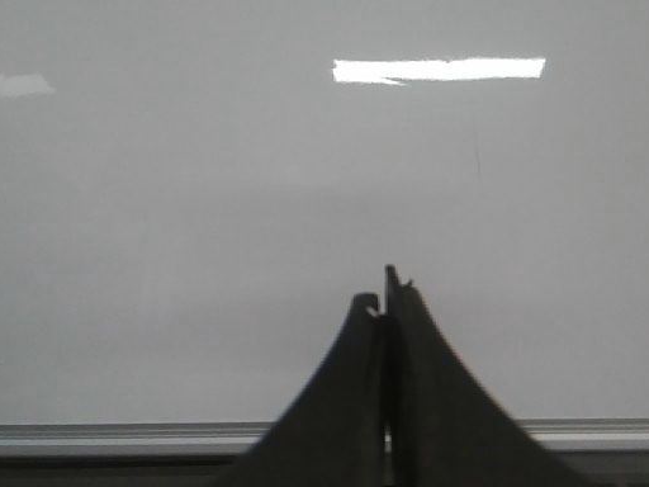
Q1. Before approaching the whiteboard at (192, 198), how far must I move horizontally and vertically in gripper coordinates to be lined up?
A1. Left by 0.109 m and down by 0.069 m.

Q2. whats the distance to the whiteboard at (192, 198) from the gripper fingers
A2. Roughly 0.260 m.

